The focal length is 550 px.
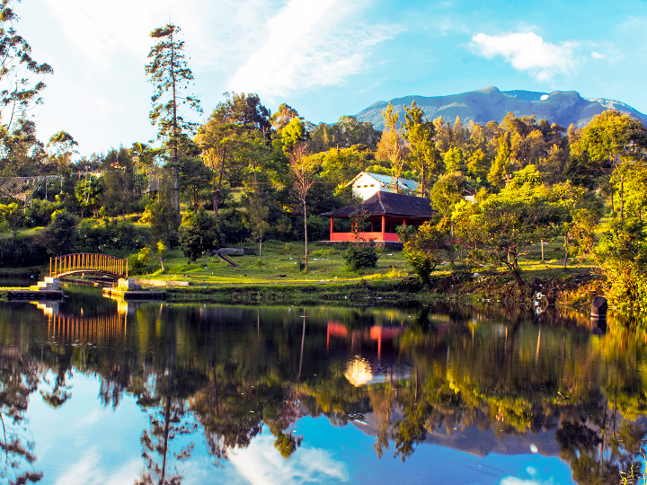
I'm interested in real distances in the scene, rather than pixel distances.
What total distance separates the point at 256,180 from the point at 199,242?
18455 mm

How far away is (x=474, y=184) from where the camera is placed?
6582 centimetres

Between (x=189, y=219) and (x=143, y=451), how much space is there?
39.0 m

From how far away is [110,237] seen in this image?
41.1 metres

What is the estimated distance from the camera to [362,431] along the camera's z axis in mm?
8606

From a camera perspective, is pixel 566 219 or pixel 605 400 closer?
pixel 605 400

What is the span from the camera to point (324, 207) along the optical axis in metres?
50.3

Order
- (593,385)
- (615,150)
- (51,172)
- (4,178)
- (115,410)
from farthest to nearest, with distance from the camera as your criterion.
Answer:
(51,172)
(4,178)
(615,150)
(593,385)
(115,410)

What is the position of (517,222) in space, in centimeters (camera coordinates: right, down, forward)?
(950, -99, 2737)

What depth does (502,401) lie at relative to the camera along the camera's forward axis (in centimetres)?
1025

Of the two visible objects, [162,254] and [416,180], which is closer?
[162,254]

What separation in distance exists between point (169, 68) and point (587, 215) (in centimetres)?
3153

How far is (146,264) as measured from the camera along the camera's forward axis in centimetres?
3272

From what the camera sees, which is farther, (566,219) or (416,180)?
(416,180)

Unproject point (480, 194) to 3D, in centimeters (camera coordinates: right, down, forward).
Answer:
(1115, -343, 3959)

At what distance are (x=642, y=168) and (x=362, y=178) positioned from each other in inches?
1193

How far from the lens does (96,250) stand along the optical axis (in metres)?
39.8

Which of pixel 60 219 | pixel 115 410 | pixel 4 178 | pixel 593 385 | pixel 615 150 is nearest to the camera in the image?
pixel 115 410

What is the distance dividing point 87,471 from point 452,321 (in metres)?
16.2

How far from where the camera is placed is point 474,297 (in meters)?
28.6

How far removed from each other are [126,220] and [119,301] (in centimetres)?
2028

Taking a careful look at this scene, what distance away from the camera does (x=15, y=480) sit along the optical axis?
6.52 m

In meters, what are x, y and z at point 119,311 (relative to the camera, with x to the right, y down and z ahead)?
(-8.24, 2.77, 21.82)
